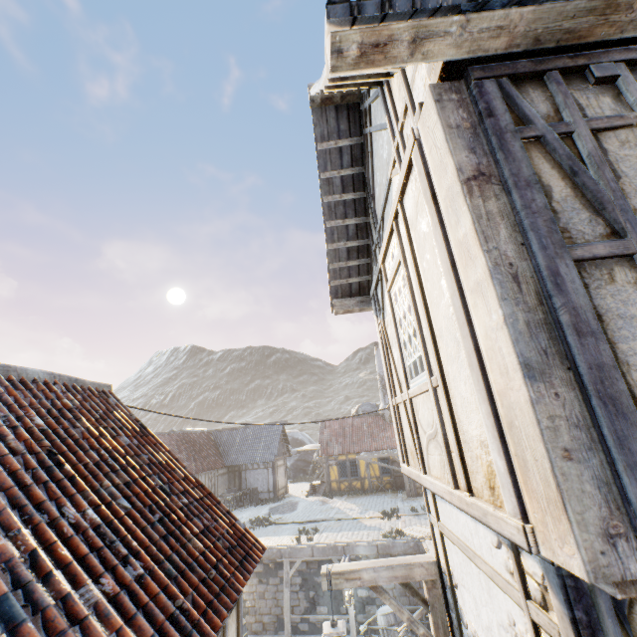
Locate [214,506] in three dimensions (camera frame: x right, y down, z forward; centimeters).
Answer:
(-175, 315, 536)

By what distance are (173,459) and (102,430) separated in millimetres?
1387

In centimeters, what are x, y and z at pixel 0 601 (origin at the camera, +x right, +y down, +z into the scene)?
(-208, 185, 208)

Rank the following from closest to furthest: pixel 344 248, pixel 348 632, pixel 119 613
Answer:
pixel 119 613
pixel 344 248
pixel 348 632

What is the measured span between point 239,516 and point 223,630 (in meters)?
21.1

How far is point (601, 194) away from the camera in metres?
1.86

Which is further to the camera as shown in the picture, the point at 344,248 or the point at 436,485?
the point at 344,248

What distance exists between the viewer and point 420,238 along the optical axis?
2.90 m

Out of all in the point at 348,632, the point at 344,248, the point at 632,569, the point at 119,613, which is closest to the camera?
the point at 632,569

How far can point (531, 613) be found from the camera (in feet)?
6.85

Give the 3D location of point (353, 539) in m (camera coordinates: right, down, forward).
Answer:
(1.60, 10.05, 14.45)

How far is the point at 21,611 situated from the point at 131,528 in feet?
4.83

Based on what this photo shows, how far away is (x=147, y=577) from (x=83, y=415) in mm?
2836

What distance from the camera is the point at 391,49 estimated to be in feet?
6.63

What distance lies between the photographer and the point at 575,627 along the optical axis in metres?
1.70

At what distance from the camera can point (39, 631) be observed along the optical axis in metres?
2.12

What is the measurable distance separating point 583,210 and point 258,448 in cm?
2880

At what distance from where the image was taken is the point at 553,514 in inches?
59.0

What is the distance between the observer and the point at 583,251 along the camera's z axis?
175 cm

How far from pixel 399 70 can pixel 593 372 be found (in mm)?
3203

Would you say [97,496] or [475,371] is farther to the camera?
[97,496]

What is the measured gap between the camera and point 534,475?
1.61 m
